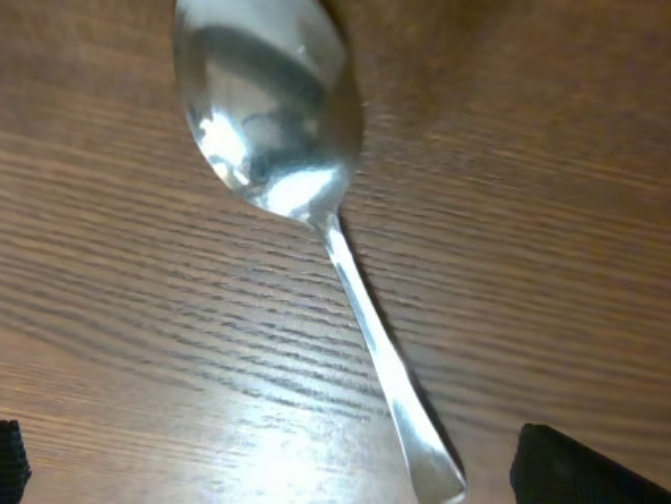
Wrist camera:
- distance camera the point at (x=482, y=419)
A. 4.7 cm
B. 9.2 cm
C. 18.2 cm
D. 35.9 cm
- C
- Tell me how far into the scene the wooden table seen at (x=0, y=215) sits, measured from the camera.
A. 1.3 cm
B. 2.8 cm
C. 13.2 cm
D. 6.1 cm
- C
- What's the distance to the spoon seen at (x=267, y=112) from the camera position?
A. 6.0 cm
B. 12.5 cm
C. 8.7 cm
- B
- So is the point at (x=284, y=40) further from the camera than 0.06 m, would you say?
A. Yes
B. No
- A
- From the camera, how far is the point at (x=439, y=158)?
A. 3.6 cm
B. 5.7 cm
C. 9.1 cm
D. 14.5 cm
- D
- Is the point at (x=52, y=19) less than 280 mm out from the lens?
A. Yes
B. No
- A
